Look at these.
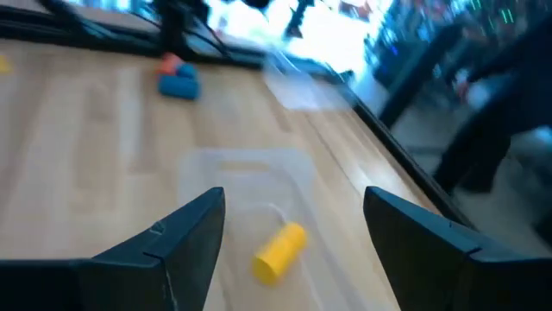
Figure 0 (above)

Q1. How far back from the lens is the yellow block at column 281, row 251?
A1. From the lens, the yellow block at column 281, row 251 is about 0.270 metres away.

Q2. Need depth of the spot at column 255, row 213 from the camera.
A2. The estimated depth of the spot at column 255, row 213 from the camera is 0.329 metres.

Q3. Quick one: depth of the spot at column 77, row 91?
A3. Measured from the camera, the spot at column 77, row 91 is 0.381 metres away.

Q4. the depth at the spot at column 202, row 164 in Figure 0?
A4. Relative to the camera, the spot at column 202, row 164 in Figure 0 sits at a depth of 0.359 metres.

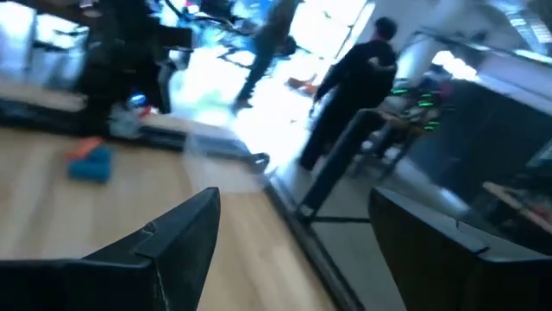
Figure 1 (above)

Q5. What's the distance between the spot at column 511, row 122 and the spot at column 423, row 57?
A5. The straight-line distance between the spot at column 511, row 122 and the spot at column 423, row 57 is 1.560 metres.

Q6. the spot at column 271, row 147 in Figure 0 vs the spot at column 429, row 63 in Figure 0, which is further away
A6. Seen from the camera, of the spot at column 271, row 147 in Figure 0 and the spot at column 429, row 63 in Figure 0 the further one is the spot at column 429, row 63 in Figure 0.

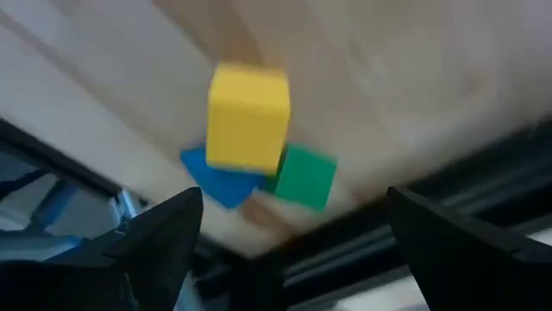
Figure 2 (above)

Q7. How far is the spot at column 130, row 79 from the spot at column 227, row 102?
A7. Between the spot at column 130, row 79 and the spot at column 227, row 102, the distance is 0.052 metres.

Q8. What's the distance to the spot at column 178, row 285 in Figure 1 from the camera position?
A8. In camera coordinates, the spot at column 178, row 285 in Figure 1 has a depth of 0.069 metres.

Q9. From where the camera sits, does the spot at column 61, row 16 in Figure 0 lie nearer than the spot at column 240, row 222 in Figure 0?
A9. nope

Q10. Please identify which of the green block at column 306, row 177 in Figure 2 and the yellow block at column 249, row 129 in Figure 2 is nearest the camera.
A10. Of the green block at column 306, row 177 in Figure 2 and the yellow block at column 249, row 129 in Figure 2, the shallower in depth is the yellow block.

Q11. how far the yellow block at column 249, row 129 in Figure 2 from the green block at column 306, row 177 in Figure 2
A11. Between the yellow block at column 249, row 129 in Figure 2 and the green block at column 306, row 177 in Figure 2, the distance is 0.052 metres.

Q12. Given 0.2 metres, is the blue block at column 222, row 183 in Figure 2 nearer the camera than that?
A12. yep

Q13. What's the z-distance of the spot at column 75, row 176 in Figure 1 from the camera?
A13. The distance between the camera and the spot at column 75, row 176 in Figure 1 comes out to 0.454 metres.

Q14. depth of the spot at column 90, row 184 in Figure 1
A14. The depth of the spot at column 90, row 184 in Figure 1 is 0.457 metres.

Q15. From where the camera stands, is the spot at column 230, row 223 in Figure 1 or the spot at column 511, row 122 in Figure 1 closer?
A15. The spot at column 230, row 223 in Figure 1 and the spot at column 511, row 122 in Figure 1 differ in depth, and the closer of them is the spot at column 230, row 223 in Figure 1.

